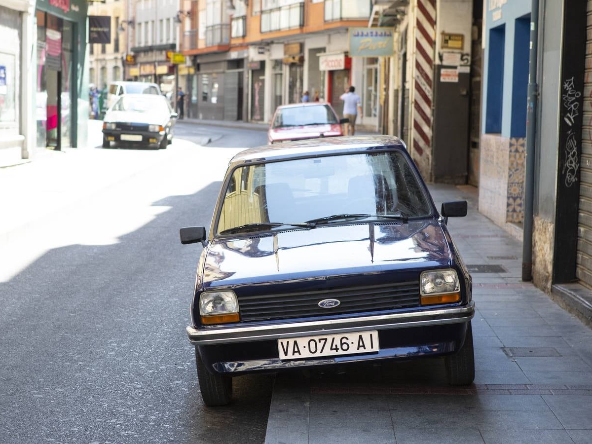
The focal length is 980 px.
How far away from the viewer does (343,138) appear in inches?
278

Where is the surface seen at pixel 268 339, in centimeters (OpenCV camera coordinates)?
(-15, 63, 526)

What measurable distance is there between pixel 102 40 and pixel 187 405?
86.7ft

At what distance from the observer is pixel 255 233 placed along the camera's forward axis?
6.10 metres

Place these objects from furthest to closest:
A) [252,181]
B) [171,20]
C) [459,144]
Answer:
[171,20] > [459,144] > [252,181]

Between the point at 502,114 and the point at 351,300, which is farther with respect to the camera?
the point at 502,114

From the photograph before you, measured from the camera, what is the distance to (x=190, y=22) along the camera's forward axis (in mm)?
72785

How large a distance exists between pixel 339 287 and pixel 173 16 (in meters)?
73.8

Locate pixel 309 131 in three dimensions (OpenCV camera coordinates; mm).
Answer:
(289, -1935, 20895)

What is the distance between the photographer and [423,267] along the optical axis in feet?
17.3

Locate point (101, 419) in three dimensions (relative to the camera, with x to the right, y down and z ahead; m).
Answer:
(-1.08, 1.10, 5.41)

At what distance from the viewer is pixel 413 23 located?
23.1m

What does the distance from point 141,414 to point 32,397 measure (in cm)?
75

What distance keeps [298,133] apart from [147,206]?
5.30 m

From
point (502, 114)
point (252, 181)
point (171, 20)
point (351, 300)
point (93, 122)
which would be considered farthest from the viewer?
point (171, 20)

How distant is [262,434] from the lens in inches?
205

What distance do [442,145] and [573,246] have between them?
37.4 ft

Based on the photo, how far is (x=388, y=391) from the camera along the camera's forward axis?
223 inches

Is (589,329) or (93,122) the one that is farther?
(93,122)

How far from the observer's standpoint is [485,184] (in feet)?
48.2

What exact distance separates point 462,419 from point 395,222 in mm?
1425

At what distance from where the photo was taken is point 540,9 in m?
9.43

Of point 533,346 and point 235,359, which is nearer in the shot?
point 235,359
